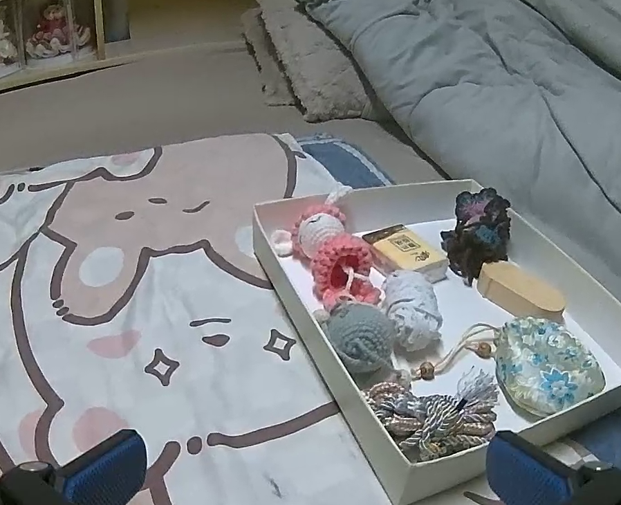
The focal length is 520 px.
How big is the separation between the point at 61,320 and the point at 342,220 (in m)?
0.28

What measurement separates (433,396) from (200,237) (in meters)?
0.32

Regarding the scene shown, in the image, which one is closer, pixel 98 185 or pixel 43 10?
pixel 98 185

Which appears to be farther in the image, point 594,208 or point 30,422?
point 594,208

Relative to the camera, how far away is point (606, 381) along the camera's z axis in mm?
390

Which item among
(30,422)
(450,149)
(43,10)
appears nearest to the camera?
(30,422)

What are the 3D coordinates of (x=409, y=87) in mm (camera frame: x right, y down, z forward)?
(154, -265, 782)

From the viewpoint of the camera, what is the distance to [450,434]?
310mm

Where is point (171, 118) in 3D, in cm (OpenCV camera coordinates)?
(-24.1, -23.8, 86.3)

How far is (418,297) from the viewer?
40.2cm

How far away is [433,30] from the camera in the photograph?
0.82 metres

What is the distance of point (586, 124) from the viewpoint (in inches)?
23.14

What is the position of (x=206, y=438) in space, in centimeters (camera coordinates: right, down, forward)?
(-7.3, 12.8, 33.5)

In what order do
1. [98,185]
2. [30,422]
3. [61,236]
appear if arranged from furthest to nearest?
[98,185] > [61,236] > [30,422]

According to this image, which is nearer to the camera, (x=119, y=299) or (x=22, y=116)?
(x=119, y=299)

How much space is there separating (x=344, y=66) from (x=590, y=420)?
29.63 inches

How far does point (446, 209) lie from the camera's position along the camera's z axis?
0.60 meters

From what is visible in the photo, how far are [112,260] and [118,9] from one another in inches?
42.49

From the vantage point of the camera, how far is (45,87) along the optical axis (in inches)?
39.16

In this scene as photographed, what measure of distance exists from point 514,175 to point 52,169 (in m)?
0.62

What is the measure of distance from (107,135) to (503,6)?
74.1 centimetres

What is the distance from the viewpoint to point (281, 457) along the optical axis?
12.84 inches

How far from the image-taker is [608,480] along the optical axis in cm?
8.0
